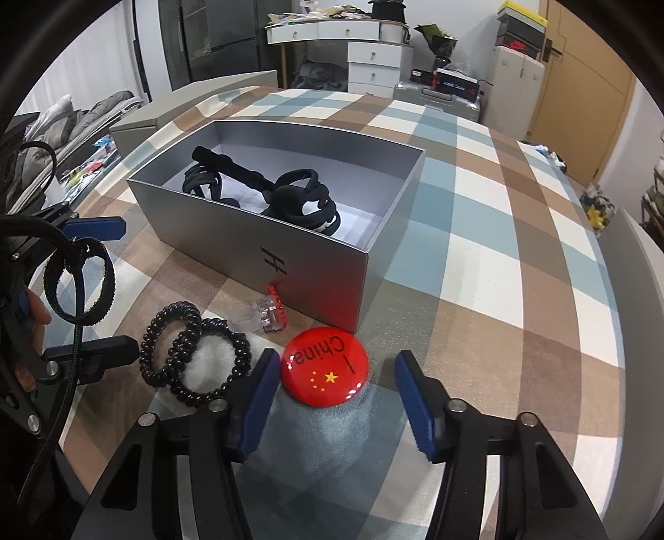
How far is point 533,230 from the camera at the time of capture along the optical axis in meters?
0.190

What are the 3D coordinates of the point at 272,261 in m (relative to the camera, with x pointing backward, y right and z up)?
(-0.110, -0.029, 0.012)

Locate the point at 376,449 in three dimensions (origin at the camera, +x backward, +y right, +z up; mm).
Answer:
(-101, 17, -74)

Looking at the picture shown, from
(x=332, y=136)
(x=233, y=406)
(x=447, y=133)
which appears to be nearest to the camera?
(x=233, y=406)

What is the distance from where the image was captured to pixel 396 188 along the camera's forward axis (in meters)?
0.157

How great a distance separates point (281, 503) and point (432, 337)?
116 millimetres

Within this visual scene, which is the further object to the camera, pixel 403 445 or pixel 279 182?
pixel 279 182

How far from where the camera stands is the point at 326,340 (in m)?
0.124

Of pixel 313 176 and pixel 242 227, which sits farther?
pixel 313 176

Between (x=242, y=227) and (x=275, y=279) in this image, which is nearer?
(x=242, y=227)

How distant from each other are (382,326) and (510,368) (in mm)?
83

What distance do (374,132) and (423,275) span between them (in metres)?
0.235

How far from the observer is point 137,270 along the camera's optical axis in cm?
15.7

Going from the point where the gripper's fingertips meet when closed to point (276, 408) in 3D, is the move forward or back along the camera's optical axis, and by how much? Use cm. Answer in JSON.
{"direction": "back", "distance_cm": 1.8}

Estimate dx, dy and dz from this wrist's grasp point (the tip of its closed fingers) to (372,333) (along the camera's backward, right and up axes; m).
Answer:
(-0.005, 0.017, 0.013)

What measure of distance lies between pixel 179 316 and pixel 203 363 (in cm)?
3.4

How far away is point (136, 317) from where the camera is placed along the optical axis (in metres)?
0.135

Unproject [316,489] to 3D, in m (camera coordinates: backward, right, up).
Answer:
(-0.089, -0.010, -0.090)

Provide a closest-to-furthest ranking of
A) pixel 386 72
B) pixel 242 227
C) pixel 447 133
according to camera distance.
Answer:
pixel 242 227 → pixel 447 133 → pixel 386 72

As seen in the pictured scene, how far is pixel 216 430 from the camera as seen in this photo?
0.198 feet

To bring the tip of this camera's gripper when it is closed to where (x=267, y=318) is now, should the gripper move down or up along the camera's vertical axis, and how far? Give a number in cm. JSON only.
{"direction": "up", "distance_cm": 2.1}

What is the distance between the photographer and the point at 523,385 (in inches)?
4.47

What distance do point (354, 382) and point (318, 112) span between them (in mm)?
393

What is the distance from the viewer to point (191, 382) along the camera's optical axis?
0.114m

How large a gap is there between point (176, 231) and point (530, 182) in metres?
0.387

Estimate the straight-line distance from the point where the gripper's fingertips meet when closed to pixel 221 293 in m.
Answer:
0.083

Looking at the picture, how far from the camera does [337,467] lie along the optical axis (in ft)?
0.314
